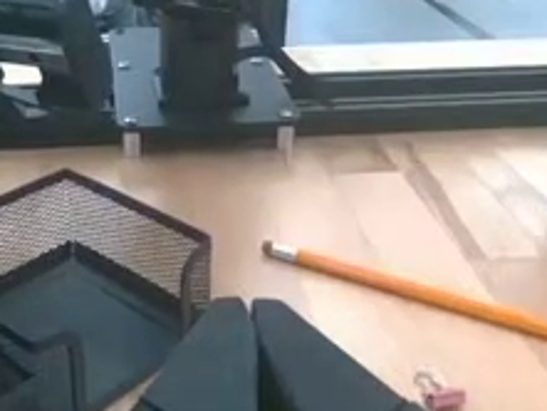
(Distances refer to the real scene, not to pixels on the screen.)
How far is the spot at (538, 273) from the spot at (449, 394)?
Answer:
Around 12.5 centimeters.
How far is the spot at (365, 216) from the spot at (6, 1)?
Answer:
Around 27.8 centimeters.
How far is the spot at (535, 181) from the spot at (518, 147)?
Answer:
Around 5.1 centimeters.
ok so the spot at (327, 273) and the spot at (535, 181), which one is further away from the camera in this shot
Answer:
The more distant is the spot at (535, 181).
Which is more close to camera, the spot at (449, 394) or the spot at (6, 1)?
Answer:
The spot at (6, 1) is the nearer one.
